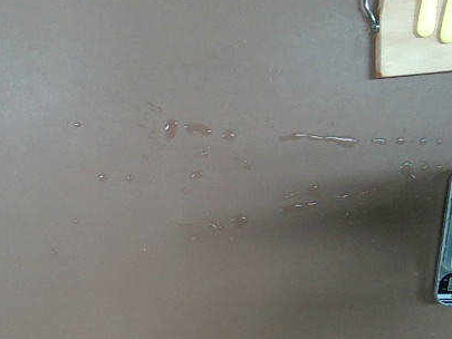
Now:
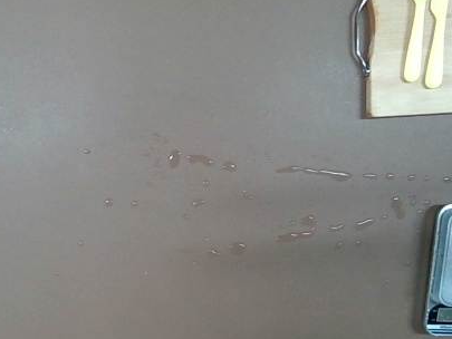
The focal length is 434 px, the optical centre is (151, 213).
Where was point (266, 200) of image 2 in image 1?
[268, 169]
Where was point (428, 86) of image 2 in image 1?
[443, 40]
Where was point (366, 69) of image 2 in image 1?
[376, 24]
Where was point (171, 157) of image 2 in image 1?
[167, 127]
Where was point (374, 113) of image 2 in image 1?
[384, 72]
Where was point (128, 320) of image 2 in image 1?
[128, 298]
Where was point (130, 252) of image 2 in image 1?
[127, 229]
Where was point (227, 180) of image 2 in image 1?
[227, 149]
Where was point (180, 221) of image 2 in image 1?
[178, 195]
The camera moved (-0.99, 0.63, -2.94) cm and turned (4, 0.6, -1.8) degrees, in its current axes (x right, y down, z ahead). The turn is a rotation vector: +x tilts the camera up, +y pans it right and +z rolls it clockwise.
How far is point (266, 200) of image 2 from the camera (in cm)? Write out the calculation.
In image 1: (268, 169)
Lens distortion: small
Corrected for the turn = (268, 169) rotated by (-4, -0.6, 1.8) degrees = (263, 203)
Disparity in x = 263 - 266 = -3 px, too small to triangulate
Estimated depth ≈ 64.2 cm
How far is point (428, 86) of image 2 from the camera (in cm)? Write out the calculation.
In image 1: (443, 40)
Lens distortion: small
Corrected for the turn = (443, 40) rotated by (-4, -0.6, 1.8) degrees = (434, 84)
Disparity in x = 434 - 428 = 6 px, too small to triangulate
Estimated depth ≈ 60.5 cm
